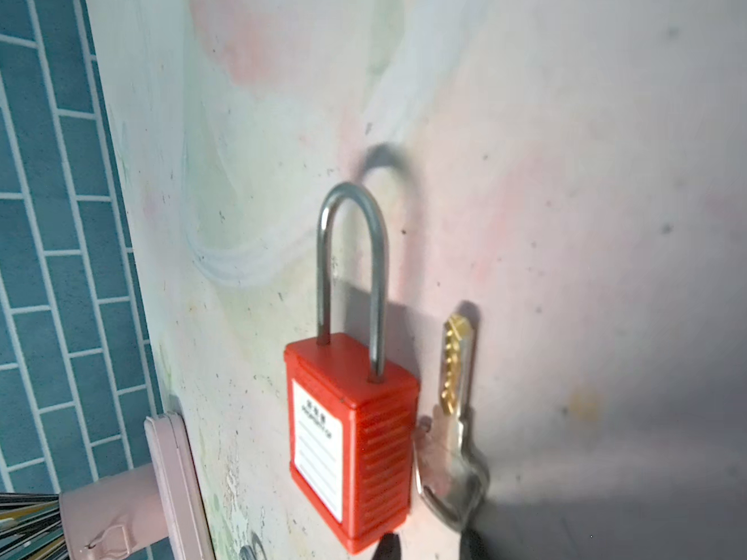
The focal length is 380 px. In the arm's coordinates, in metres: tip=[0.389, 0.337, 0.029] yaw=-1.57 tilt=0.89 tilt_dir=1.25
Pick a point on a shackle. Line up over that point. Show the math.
Shackle: pixel (345, 190)
Where the gripper would land: (448, 533)
Offset right in the image: about -0.025 m
Offset up in the image: about 0.081 m
Image right, in the arm's axes = (cos(yaw), sin(yaw)) = (cos(-1.57), sin(-1.57)) = (0.001, -1.000)
Image up, in the arm's axes = (-sin(yaw), cos(yaw)) = (1.000, 0.001)
Move = offset right * image right + offset up * image up = -0.025 * (0.001, -1.000) + 0.081 * (1.000, 0.001) = (0.081, 0.025) m
Goal = tip + move = (0.389, 0.337) + (0.081, 0.025) = (0.470, 0.362) m
Distance to move = sqrt(0.081^2 + 0.025^2) = 0.085 m
Already lined up (within 0.02 m)? 0.085 >= 0.02, so no
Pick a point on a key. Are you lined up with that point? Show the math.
Key: pixel (451, 471)
Where the gripper would land: (448, 533)
Offset right in the image: about 0.002 m
Offset up in the image: about 0.019 m
Image right, in the arm's axes = (cos(yaw), sin(yaw)) = (cos(-1.57), sin(-1.57)) = (0.001, -1.000)
Image up, in the arm's axes = (-sin(yaw), cos(yaw)) = (1.000, 0.001)
Move = offset right * image right + offset up * image up = 0.002 * (0.001, -1.000) + 0.019 * (1.000, 0.001) = (0.019, -0.002) m
Goal = tip + move = (0.389, 0.337) + (0.019, -0.002) = (0.408, 0.335) m
Distance to move = sqrt(0.019^2 + (-0.002)^2) = 0.019 m
Lined up (within 0.02 m)? 0.019 < 0.02, so yes
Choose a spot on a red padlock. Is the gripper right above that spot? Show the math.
Red padlock: pixel (349, 403)
Where the gripper would land: (448, 533)
Offset right in the image: about -0.012 m
Offset up in the image: about 0.036 m
Image right, in the arm's axes = (cos(yaw), sin(yaw)) = (cos(-1.57), sin(-1.57)) = (0.001, -1.000)
Image up, in the arm's axes = (-sin(yaw), cos(yaw)) = (1.000, 0.001)
Move = offset right * image right + offset up * image up = -0.012 * (0.001, -1.000) + 0.036 * (1.000, 0.001) = (0.036, 0.012) m
Goal = tip + move = (0.389, 0.337) + (0.036, 0.012) = (0.425, 0.349) m
Distance to move = sqrt(0.036^2 + 0.012^2) = 0.038 m
Lined up (within 0.02 m)? 0.038 >= 0.02, so no
